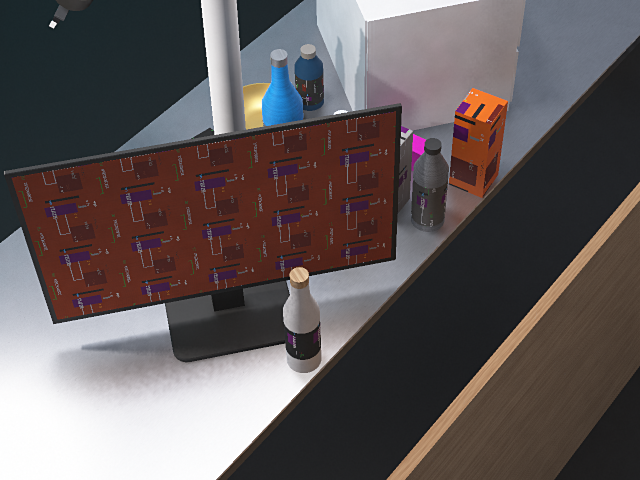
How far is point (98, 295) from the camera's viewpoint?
1.97m

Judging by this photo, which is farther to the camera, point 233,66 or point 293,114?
point 293,114

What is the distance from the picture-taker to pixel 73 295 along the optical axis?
1.96m

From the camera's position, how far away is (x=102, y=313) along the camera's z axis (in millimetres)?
2013

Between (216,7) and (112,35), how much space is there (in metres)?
1.85

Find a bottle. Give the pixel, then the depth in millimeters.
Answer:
(302, 325), 1911 millimeters

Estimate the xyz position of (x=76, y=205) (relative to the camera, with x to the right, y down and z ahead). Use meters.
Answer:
(-0.369, -0.052, 1.803)

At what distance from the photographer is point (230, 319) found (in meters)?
2.08

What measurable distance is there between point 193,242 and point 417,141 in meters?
0.57

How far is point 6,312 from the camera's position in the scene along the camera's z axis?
6.934 feet

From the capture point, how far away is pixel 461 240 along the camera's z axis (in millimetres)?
3012

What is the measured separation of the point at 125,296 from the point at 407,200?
1.917 ft

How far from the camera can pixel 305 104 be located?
241.5cm

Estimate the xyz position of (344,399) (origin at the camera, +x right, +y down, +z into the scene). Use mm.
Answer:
(56, 364, 2716)

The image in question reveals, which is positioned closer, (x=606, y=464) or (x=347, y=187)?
(x=347, y=187)

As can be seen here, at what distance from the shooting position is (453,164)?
7.348 ft

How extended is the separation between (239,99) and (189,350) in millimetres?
440

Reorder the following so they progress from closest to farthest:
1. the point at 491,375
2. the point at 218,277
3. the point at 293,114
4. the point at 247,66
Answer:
the point at 491,375
the point at 218,277
the point at 293,114
the point at 247,66
